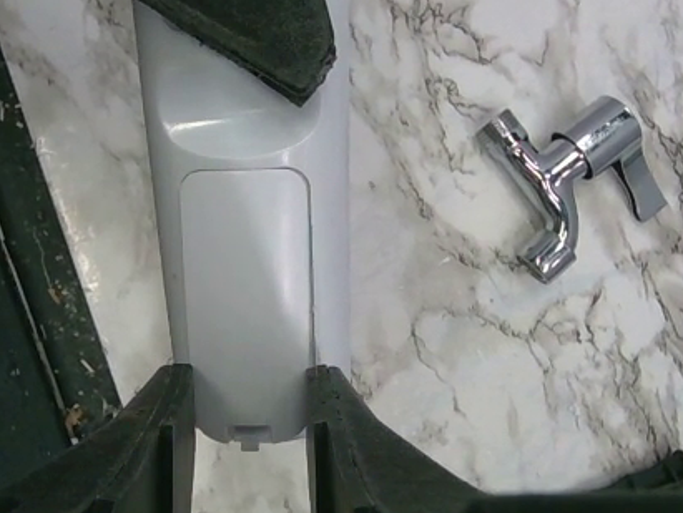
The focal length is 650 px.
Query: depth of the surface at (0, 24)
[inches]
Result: 11.8
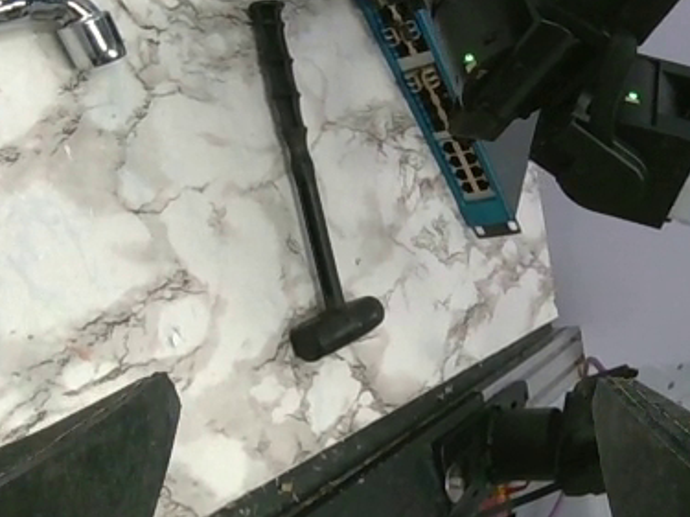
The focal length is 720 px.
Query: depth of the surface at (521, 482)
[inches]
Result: 25.2
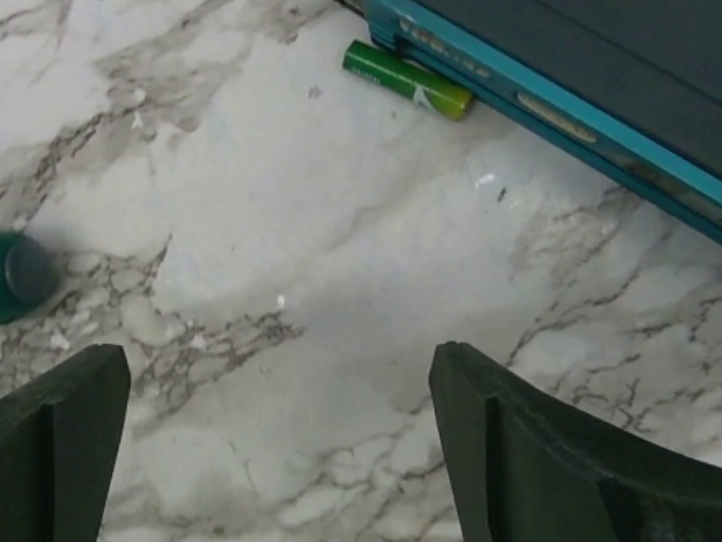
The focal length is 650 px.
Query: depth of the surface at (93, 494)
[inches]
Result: 4.8
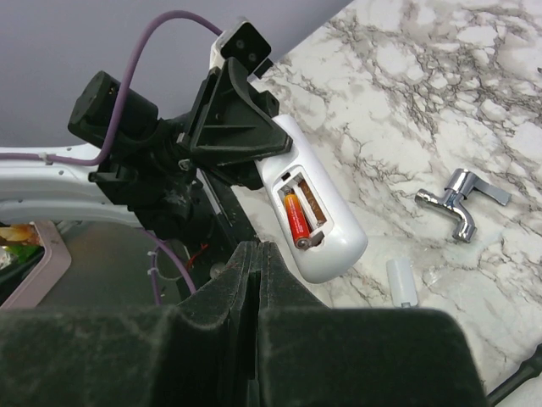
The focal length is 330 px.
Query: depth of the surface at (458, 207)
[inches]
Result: 15.3
